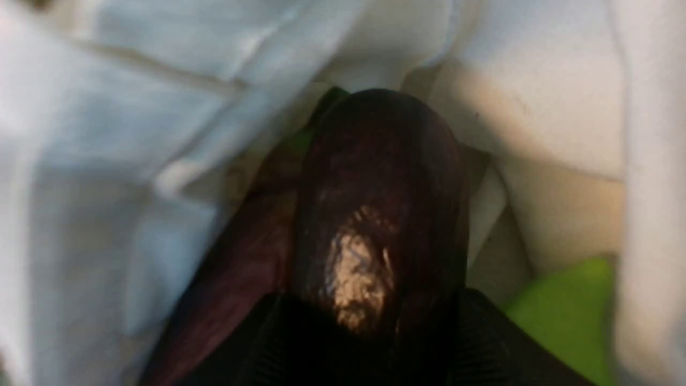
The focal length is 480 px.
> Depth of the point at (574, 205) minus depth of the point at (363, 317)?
4.3 cm.
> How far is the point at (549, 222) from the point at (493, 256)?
2.0 cm.
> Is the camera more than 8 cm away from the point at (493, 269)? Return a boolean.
True
